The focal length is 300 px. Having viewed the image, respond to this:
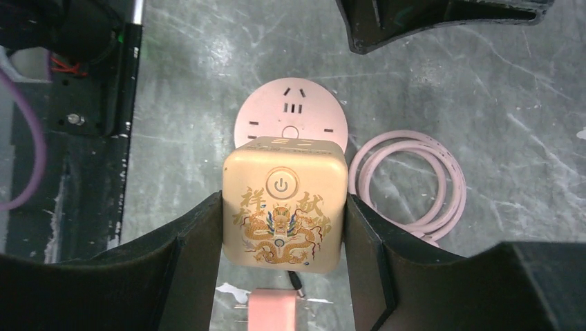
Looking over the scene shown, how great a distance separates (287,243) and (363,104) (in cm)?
19.2

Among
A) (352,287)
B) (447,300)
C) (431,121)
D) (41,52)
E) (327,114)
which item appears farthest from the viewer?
(41,52)

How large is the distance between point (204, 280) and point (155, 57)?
10.73 inches

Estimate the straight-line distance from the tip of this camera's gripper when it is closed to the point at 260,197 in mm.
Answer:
20

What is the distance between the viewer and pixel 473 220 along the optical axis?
0.915ft

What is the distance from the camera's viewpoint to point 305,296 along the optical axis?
0.288m

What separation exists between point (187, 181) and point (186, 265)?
222 millimetres

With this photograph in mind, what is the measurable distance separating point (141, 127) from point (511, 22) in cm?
30.9

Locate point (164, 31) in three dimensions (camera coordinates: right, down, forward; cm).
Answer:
(-13.8, -13.6, 30.6)

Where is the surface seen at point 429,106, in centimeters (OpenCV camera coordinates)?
(12.5, -5.5, 28.4)

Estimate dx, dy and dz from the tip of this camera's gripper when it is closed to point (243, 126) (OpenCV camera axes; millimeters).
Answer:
(-43, -52, 117)

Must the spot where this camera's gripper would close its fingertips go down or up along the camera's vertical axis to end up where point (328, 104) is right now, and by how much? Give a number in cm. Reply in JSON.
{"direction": "up", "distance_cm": 7.1}

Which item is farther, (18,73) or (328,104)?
(18,73)

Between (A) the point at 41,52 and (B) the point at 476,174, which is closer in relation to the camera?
(B) the point at 476,174

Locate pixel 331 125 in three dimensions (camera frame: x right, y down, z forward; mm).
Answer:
(29, -34, 261)

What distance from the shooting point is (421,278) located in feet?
0.177

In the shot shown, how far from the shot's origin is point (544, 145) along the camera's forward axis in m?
0.276

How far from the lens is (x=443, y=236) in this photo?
0.281 meters

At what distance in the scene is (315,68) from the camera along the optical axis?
29.3 cm

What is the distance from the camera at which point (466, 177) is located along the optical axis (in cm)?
28.0

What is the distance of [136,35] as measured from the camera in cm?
30.5

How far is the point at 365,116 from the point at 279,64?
0.099 meters

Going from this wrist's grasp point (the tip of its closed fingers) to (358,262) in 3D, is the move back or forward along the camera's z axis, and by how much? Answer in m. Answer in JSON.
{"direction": "back", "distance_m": 0.044}

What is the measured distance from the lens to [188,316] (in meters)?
0.093

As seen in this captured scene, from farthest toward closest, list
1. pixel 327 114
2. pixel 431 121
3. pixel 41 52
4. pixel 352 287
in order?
pixel 41 52 > pixel 431 121 > pixel 327 114 > pixel 352 287

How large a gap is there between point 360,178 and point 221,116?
0.149 metres
